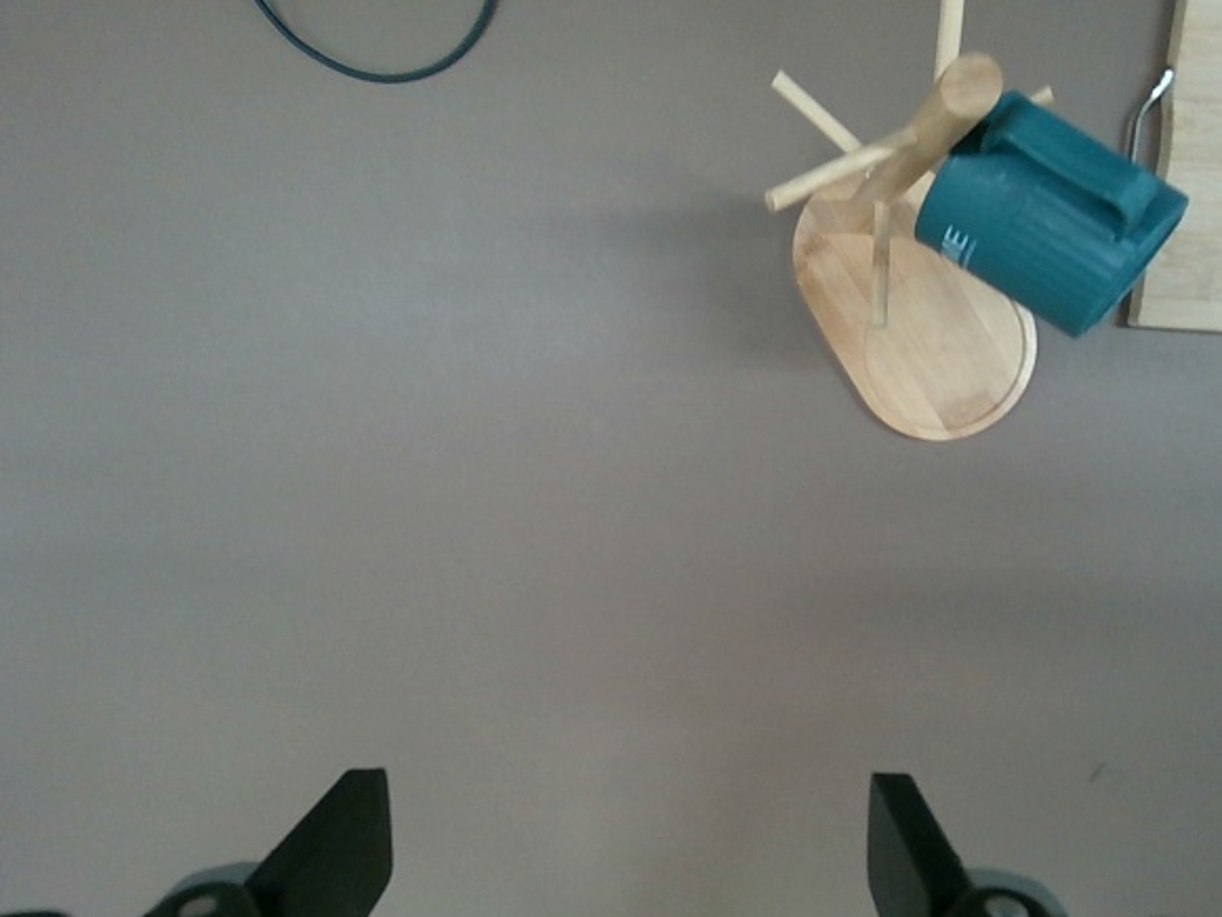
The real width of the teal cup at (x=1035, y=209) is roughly 100 mm.
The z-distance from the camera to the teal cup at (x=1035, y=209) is 362 mm.
